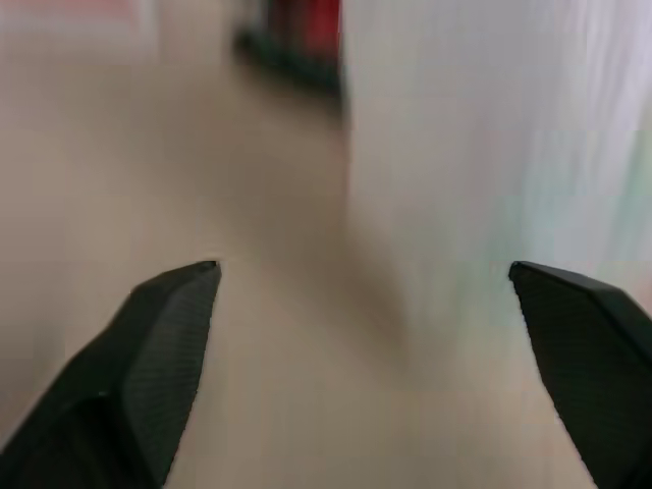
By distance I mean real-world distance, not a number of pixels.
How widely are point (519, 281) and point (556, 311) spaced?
0.015 metres

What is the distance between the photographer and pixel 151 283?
76 millimetres

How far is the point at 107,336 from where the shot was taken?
6.2 cm

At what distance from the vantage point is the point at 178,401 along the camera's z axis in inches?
2.83

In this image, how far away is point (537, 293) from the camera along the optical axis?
0.089m

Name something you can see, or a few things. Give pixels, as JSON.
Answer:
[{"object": "bag", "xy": [489, 152]}]

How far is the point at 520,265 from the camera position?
101 millimetres

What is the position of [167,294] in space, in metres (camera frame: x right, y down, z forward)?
(-0.029, 0.009, 0.072)

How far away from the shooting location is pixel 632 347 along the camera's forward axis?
0.211 ft

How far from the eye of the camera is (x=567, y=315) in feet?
0.257

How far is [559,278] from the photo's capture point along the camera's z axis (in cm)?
8.1

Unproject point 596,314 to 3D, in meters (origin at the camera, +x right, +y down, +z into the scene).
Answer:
(0.047, 0.012, 0.069)

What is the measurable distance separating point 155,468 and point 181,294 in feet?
0.095
